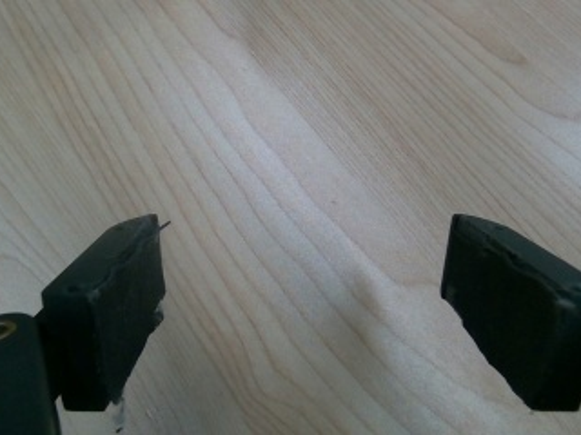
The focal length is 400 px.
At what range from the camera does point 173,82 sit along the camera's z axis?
16.8cm

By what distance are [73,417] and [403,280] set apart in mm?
122

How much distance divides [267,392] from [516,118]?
15.1cm

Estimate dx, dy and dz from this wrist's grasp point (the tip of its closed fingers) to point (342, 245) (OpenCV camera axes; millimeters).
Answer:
(16, 4, 41)

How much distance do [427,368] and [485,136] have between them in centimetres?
9.8

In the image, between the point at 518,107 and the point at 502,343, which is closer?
the point at 502,343

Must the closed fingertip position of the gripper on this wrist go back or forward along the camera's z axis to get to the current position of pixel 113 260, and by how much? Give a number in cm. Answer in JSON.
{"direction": "back", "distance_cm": 4.1}

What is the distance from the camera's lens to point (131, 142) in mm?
160

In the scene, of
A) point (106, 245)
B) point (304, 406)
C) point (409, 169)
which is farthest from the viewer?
point (409, 169)

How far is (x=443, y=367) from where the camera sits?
0.145 meters

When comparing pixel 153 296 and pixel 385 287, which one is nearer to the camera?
pixel 153 296

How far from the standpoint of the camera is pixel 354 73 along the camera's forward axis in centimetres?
17.4

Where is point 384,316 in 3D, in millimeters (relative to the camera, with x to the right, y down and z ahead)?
(34, 37, 148)

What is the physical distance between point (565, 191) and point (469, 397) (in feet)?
0.301

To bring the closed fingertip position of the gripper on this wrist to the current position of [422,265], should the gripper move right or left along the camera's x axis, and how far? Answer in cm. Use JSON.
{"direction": "right", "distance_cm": 4.7}

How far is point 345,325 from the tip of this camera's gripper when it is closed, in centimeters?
5.0

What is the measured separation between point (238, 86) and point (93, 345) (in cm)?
13.2

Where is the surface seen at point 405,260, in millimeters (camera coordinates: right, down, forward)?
(44, 16, 154)

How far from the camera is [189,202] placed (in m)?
0.155

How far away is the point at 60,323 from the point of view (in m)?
0.062

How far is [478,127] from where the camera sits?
17.0cm

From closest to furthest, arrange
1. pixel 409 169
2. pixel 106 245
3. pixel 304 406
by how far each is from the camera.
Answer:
pixel 106 245
pixel 304 406
pixel 409 169

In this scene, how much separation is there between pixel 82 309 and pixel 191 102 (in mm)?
123

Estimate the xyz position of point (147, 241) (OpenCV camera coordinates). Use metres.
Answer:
(-0.031, 0.005, 0.084)

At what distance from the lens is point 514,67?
179mm

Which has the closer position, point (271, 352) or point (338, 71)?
point (271, 352)

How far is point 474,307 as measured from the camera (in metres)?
0.086
